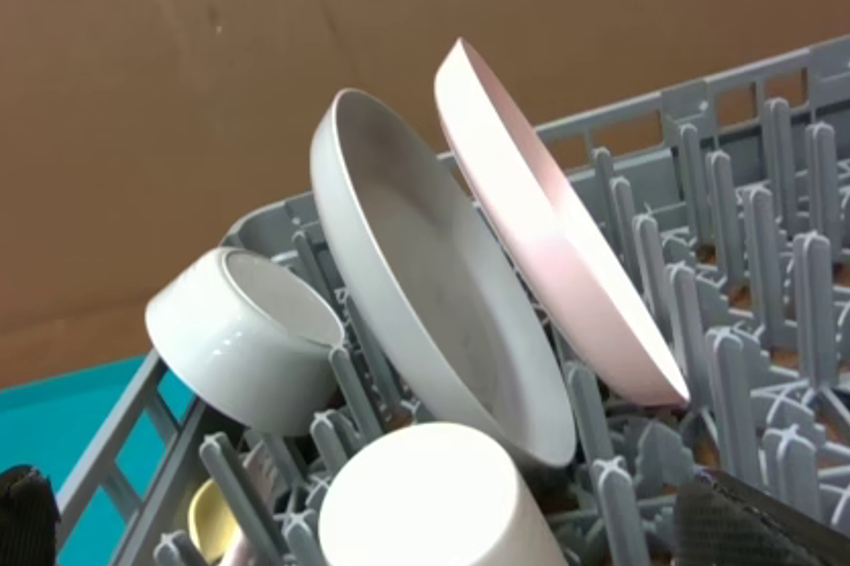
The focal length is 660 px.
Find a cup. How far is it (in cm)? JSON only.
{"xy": [443, 556], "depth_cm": 15.5}
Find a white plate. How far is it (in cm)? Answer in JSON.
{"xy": [439, 294], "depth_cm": 31.7}
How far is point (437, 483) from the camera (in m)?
0.175
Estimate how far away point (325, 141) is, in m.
0.241
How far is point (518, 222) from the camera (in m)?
0.221
